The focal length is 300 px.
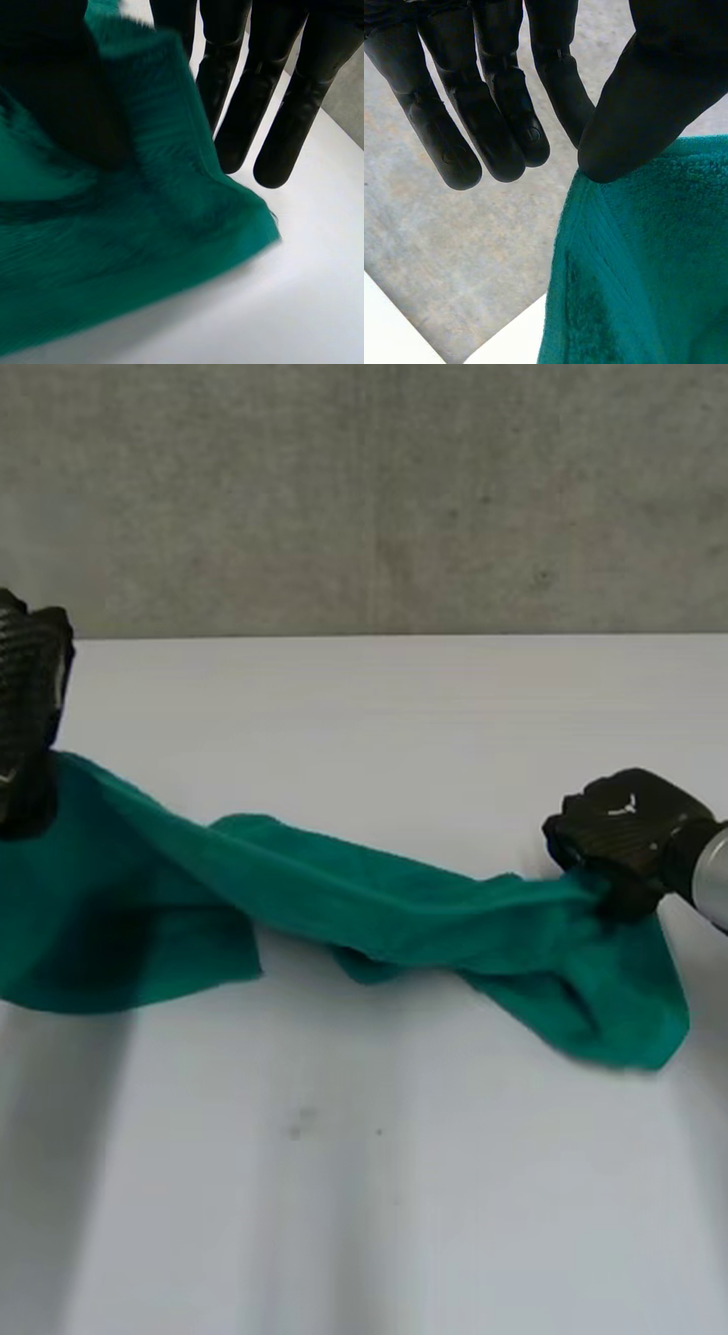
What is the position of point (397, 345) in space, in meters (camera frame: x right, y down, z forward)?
(-0.305, 0.335, 0.595)

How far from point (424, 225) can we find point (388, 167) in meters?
0.156

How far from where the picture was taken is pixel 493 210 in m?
0.711

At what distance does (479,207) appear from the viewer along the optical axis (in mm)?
706

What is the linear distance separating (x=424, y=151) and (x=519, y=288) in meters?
0.399

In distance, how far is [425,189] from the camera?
0.689 meters

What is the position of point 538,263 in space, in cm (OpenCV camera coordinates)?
(-2.0, 20.0, 72.8)

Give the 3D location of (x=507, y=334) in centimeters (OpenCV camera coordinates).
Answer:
(-8.8, 35.2, 67.6)

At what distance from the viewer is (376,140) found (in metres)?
0.673

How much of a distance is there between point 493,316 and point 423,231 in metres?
0.266

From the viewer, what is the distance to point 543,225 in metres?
0.728

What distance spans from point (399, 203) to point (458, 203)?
135 mm

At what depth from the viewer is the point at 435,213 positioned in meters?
0.693

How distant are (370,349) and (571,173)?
0.543 metres

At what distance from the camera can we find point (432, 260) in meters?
0.694

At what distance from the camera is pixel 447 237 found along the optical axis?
27.45 inches

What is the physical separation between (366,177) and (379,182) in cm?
3.3

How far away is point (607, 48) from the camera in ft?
2.433
